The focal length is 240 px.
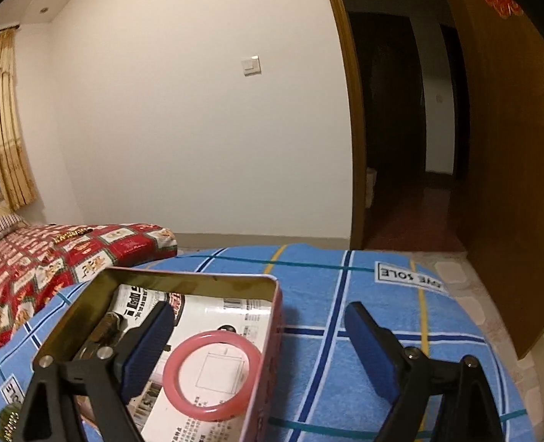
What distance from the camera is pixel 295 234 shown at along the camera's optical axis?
1.36m

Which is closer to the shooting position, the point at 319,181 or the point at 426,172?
the point at 319,181

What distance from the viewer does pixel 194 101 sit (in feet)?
3.66

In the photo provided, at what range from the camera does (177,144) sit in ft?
4.11

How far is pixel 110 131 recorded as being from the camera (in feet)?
4.24

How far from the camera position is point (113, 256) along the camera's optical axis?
1.207 ft

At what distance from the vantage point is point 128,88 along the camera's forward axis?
1.13 metres

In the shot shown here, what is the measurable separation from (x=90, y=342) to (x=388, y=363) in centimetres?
24.3

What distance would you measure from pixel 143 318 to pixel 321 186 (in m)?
1.11

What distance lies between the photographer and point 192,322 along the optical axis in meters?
0.19

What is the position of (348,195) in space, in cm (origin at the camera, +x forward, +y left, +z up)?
(118.2, -40.2, 14.0)

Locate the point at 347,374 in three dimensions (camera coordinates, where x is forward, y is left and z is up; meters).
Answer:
(0.134, -0.056, -0.107)

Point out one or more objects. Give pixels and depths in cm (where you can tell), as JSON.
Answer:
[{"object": "pink bangle", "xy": [212, 377]}, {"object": "dark doorway", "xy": [398, 152], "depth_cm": 235.8}, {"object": "brown-strap watch", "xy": [102, 337], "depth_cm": 15.8}, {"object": "wooden door", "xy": [512, 171]}, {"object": "open metal tin", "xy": [188, 280], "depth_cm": 19.7}]

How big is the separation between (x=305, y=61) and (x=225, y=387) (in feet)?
3.93

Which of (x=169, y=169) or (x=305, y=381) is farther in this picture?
(x=169, y=169)

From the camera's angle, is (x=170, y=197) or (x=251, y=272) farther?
(x=170, y=197)

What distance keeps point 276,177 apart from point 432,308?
111.4 cm

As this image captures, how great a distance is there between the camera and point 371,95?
214.2 cm
